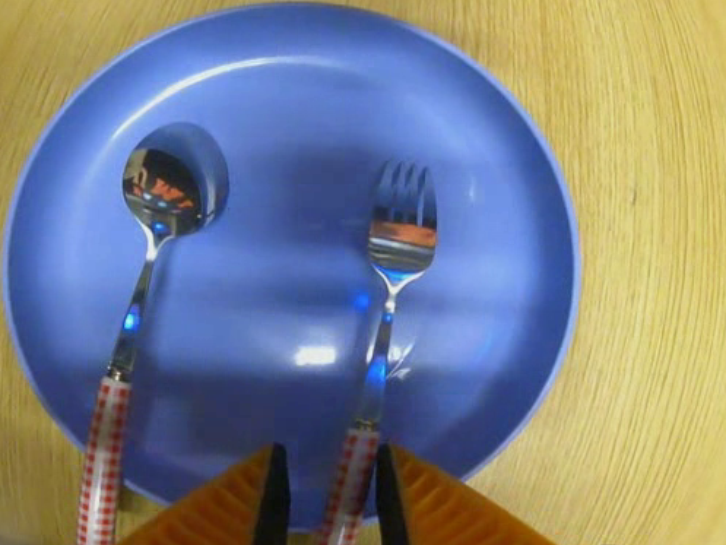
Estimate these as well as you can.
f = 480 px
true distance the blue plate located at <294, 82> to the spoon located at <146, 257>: 9 centimeters
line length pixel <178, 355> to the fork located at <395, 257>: 9 centimeters
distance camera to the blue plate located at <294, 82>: 17 centimeters
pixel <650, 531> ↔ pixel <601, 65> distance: 27 centimeters
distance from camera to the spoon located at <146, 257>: 16 centimeters
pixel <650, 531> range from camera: 18 centimeters
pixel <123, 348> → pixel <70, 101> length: 10 centimeters
